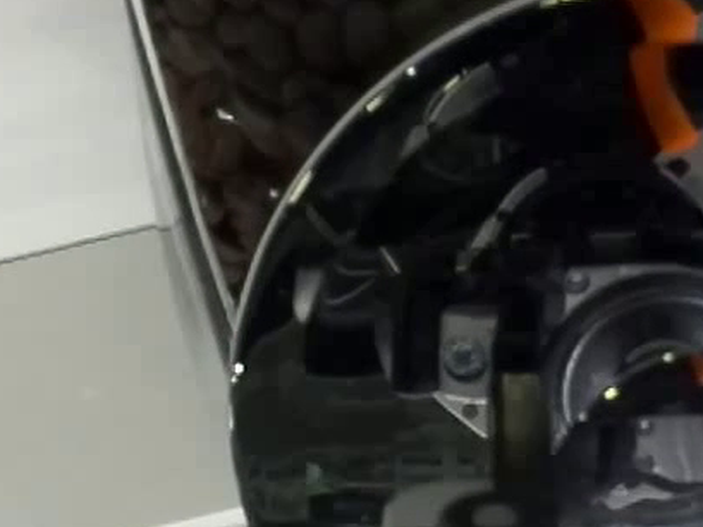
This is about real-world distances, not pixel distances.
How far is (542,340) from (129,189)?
24.3 cm

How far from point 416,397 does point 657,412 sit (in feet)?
0.123

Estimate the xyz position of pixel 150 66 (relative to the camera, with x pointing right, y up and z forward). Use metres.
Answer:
(-0.031, 0.031, 0.201)

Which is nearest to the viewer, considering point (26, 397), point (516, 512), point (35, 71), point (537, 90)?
point (516, 512)

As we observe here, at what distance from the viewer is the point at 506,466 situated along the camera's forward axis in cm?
13.8

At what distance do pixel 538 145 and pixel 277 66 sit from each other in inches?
1.88

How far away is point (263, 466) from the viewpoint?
0.181 meters

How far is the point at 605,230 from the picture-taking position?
0.537 feet

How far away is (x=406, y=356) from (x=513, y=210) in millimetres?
25

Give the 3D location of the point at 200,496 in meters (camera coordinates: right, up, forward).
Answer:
(-0.043, -0.068, 0.370)

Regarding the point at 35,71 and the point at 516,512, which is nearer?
the point at 516,512

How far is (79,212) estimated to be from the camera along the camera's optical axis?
39.3cm

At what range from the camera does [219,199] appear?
7.79 inches

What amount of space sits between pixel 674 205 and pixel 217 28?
0.248ft

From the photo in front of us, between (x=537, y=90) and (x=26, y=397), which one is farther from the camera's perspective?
(x=26, y=397)

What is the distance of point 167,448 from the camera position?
14.82 inches

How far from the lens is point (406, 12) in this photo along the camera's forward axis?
0.185 metres

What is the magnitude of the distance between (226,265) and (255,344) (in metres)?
0.028

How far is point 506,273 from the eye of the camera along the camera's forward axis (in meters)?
0.165

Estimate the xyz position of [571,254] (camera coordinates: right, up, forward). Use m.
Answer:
(0.029, 0.001, 0.164)

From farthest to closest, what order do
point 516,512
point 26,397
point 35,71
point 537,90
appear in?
point 26,397 > point 35,71 > point 537,90 > point 516,512

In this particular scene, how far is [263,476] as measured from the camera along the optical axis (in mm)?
181
